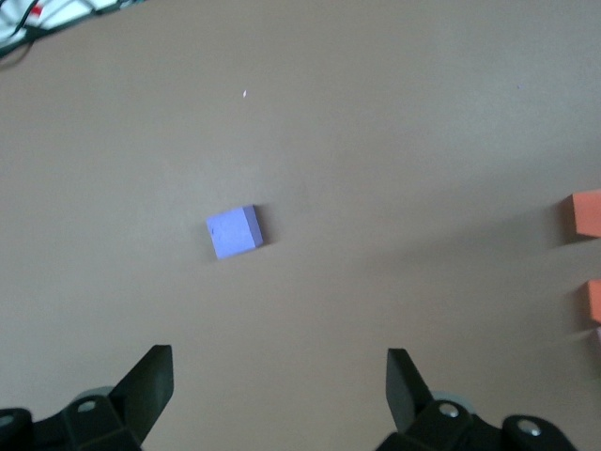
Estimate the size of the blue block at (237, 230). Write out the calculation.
Physical size: about 7.2 cm
Edges: (212, 239), (258, 224)
Apparent size = sqrt((258 - 212)^2 + (239 - 224)^2) = 48 px
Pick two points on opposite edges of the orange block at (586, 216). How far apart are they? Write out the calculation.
Physical size: about 6.3 cm
Edges: (586, 192), (586, 235)
Apparent size = 235 - 192 = 43 px
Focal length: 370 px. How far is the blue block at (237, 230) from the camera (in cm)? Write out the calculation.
Depth = focal length * physical size / apparent size = 370 * 7.2 / 48 = 55.5 cm
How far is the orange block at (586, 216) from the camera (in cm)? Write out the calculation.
Depth = focal length * physical size / apparent size = 370 * 6.3 / 43 = 54.2 cm
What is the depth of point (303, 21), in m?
0.542
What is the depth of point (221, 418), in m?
0.614
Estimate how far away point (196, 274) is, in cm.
59.4
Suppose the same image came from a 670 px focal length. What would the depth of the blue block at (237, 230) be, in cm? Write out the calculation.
Depth = focal length * physical size / apparent size = 670 * 7.2 / 48 = 100.5 cm
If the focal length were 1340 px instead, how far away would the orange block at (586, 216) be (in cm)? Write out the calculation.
Depth = focal length * physical size / apparent size = 1340 * 6.3 / 43 = 196.3 cm
